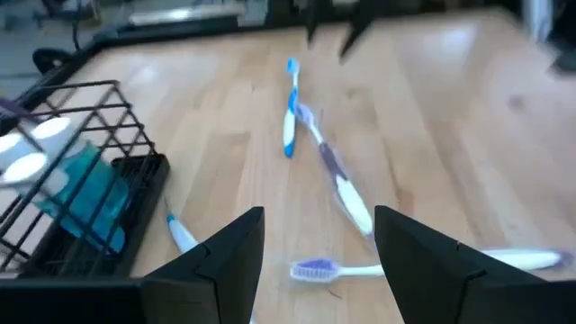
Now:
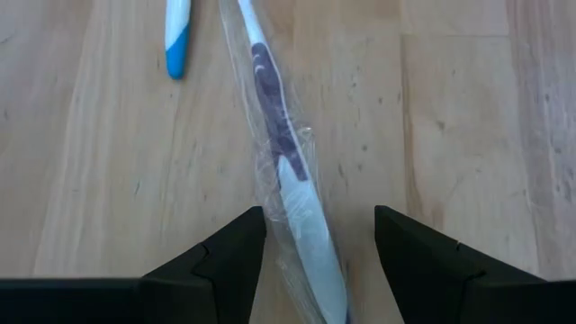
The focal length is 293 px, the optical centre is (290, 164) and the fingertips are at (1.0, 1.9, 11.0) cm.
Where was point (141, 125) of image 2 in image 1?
[274, 176]
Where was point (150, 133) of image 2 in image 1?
[278, 178]
